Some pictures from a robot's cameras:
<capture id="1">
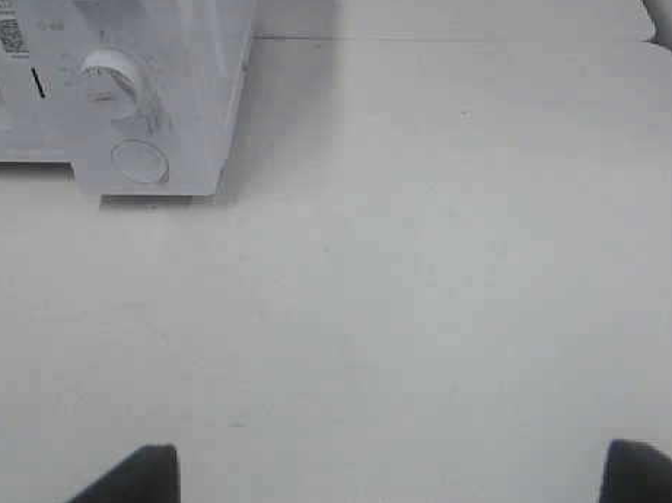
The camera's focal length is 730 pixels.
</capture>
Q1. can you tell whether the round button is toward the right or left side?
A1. left

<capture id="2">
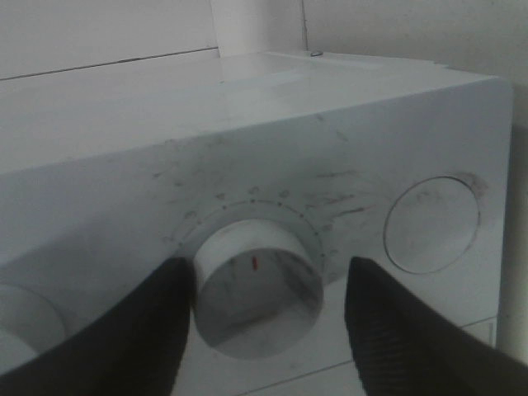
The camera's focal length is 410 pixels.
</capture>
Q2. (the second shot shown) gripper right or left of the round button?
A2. left

